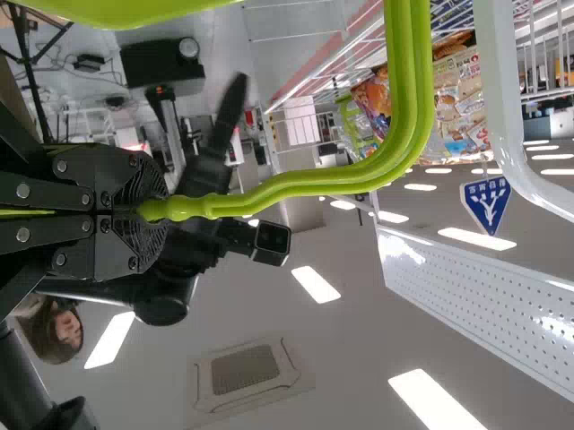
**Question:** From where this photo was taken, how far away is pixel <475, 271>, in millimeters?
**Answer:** 643 mm

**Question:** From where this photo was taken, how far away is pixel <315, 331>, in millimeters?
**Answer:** 3311 mm

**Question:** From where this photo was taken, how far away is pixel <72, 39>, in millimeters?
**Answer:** 2385 mm

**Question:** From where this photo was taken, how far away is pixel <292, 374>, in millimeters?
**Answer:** 2759 mm

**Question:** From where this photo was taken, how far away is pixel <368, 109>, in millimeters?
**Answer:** 674 mm

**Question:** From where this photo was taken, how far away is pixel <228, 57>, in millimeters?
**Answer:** 3483 mm

